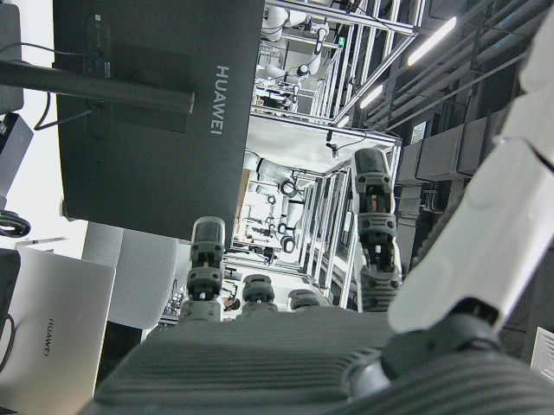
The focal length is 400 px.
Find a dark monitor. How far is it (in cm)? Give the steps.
Location: (147, 170)
Edges: (67, 122), (248, 122)
Apparent span = 248 - 67 = 181 px
Actual span ≈ 30.6 cm
Distance = focal length × actual span / apparent span = 400 × 30.6 / 181 = 67.6 cm
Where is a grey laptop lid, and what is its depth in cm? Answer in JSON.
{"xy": [61, 302], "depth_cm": 75.6}
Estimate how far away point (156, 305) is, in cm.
173.4
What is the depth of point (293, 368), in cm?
9.1
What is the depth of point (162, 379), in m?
0.090
